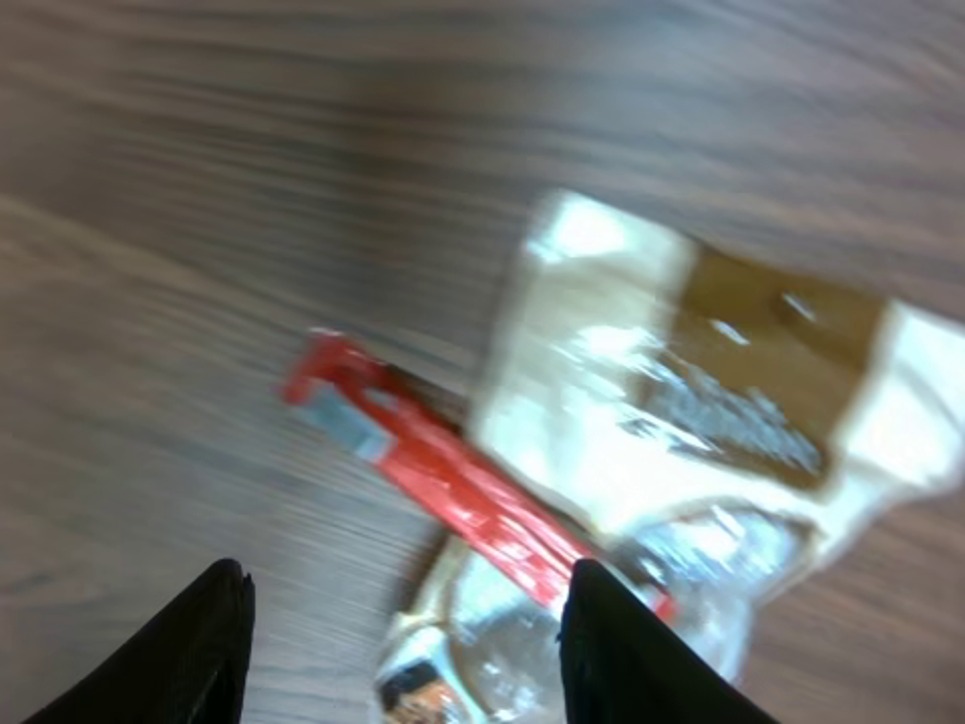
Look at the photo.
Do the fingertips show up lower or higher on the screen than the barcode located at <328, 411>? lower
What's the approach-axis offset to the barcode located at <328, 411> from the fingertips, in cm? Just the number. 13
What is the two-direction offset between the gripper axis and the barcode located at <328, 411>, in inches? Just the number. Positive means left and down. [1, 2]
